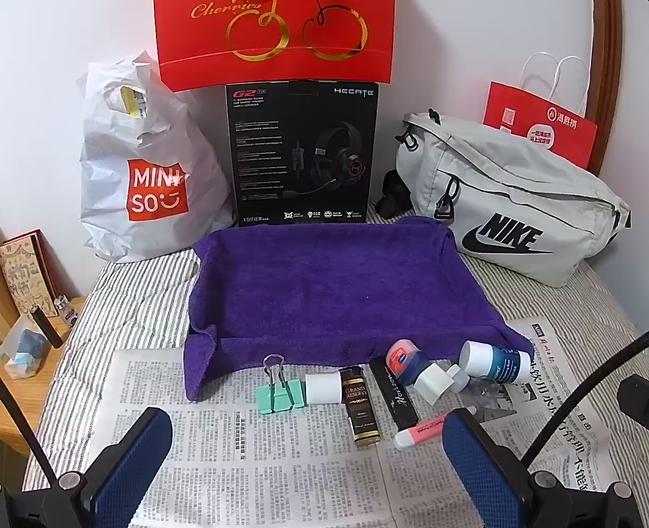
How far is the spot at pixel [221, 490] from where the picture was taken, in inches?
It's roughly 8 in from the lens.
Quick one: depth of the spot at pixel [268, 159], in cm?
Estimated at 45 cm.
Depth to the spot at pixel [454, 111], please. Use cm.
Roughly 53 cm.
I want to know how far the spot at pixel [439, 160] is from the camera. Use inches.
Looks like 17 in.
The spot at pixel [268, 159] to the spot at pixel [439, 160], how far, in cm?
My estimate is 24 cm.
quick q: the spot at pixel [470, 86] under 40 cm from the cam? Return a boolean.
False
